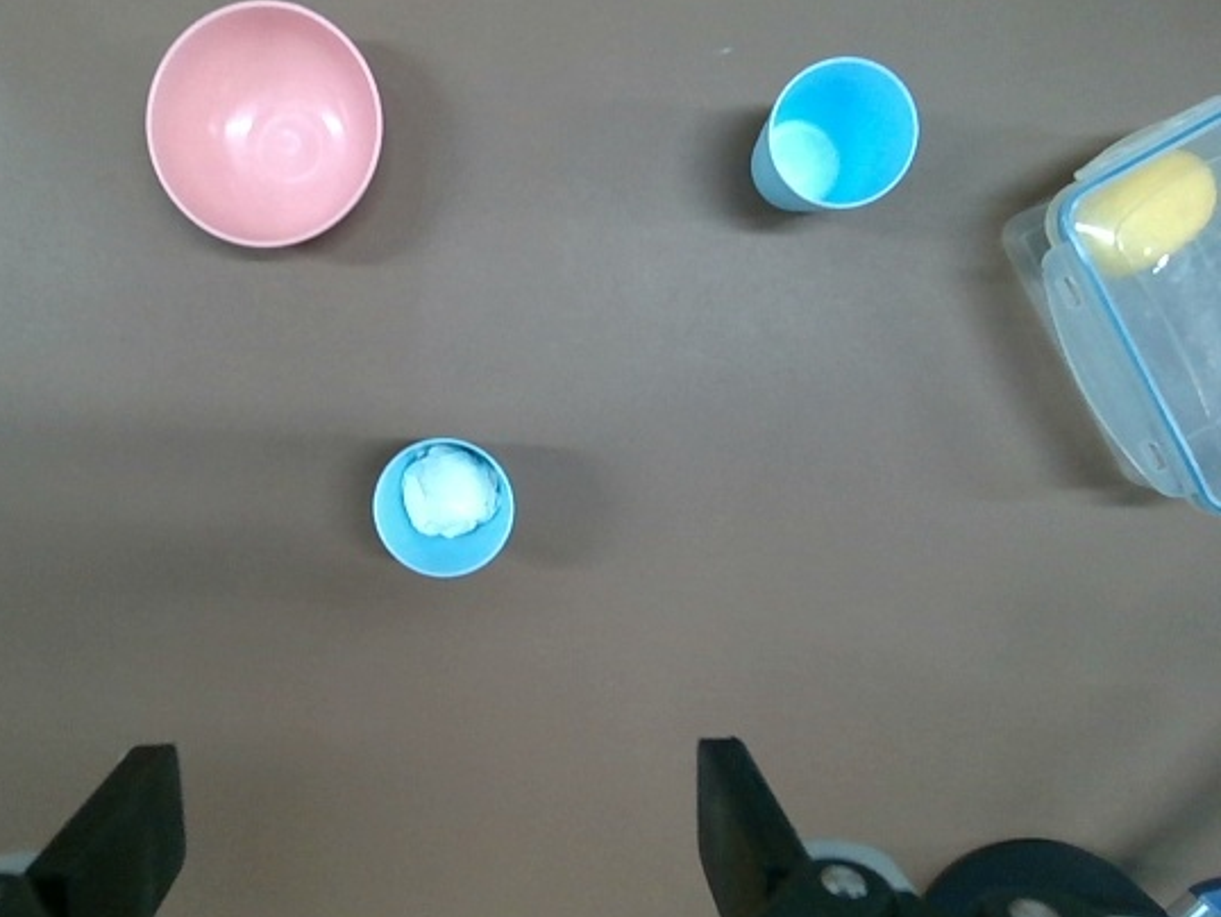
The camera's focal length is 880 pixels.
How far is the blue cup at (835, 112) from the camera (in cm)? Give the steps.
Physical span: about 8.5 cm
Endpoints: (835, 57), (835, 207)
Apparent span = 207 - 57 = 150 px
Distance = focal length * physical span / apparent span = 880 * 8.5 / 150 = 49.9 cm
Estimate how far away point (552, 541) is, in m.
0.558
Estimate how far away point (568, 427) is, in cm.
54.9
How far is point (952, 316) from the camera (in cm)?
53.0
